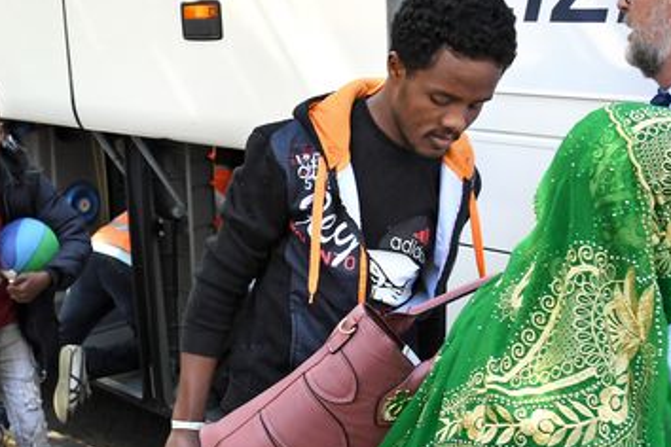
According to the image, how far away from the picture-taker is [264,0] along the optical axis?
149 inches

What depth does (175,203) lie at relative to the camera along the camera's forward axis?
4.74 m

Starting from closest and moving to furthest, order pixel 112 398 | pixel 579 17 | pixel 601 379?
1. pixel 601 379
2. pixel 579 17
3. pixel 112 398

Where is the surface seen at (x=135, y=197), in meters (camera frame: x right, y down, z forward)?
(-0.81, -0.11, 4.79)

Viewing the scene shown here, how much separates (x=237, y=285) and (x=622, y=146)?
1.01 meters

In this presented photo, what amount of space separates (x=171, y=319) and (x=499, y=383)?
3278mm

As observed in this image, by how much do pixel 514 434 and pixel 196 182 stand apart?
3123 millimetres

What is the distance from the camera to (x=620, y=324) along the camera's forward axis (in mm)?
1751

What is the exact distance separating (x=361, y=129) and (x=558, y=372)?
2.88 ft

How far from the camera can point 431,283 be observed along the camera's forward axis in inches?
98.4

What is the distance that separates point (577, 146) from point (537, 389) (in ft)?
1.22

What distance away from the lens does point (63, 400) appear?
475cm

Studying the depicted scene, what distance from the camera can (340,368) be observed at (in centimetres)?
217

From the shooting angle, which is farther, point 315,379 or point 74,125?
point 74,125

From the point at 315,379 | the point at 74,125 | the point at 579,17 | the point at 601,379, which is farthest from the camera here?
the point at 74,125

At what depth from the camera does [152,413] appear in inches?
215

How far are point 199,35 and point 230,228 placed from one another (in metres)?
1.70

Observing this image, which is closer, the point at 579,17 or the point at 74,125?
the point at 579,17

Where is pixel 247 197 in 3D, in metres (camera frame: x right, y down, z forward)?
(-0.18, -0.05, 2.47)

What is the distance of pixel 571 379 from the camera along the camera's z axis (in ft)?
5.65

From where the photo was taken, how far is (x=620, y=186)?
1756mm

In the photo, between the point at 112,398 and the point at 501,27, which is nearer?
the point at 501,27

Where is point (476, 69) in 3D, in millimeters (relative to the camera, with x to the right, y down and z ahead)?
(260, -285, 2270)
